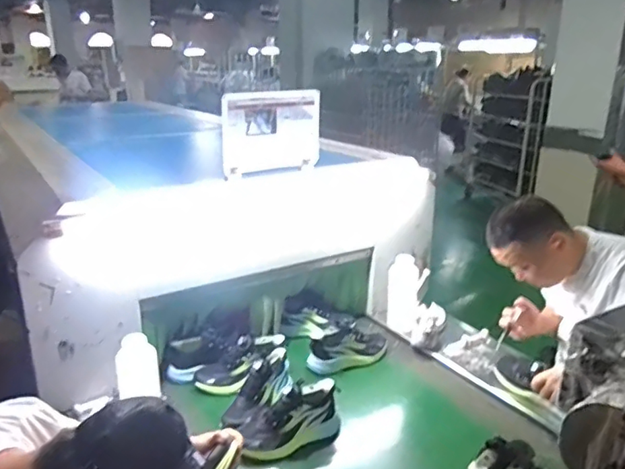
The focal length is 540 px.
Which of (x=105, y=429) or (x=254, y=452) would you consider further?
(x=254, y=452)

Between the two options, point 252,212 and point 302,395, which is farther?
point 252,212

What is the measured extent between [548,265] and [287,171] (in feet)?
2.513

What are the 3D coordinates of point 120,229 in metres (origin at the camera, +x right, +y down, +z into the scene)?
(-0.475, -0.013, 1.323)

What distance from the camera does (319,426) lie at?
1.319 meters

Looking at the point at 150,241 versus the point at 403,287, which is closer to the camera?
the point at 150,241

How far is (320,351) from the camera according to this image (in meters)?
1.597

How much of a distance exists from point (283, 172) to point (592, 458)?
1.220 m

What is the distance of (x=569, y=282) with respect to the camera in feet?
4.968

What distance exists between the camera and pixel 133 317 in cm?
139.4

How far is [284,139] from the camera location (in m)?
1.541

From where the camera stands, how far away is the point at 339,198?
1.695m

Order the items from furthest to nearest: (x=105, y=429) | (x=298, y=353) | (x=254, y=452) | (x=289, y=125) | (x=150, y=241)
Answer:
(x=298, y=353)
(x=289, y=125)
(x=150, y=241)
(x=254, y=452)
(x=105, y=429)

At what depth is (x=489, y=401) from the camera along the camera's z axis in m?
1.501

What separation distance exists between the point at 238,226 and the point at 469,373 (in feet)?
2.643

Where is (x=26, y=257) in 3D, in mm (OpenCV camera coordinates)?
(-662, 52, 1229)

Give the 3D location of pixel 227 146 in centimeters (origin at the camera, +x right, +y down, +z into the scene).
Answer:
(-23.1, -23.8, 145.0)

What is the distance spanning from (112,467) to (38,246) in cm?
67.2

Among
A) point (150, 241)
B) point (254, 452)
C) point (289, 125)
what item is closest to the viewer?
point (254, 452)

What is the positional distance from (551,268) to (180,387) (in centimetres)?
106.7

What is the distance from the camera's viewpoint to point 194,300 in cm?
149.3

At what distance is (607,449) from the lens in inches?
17.08

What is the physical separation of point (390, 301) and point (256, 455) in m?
0.740
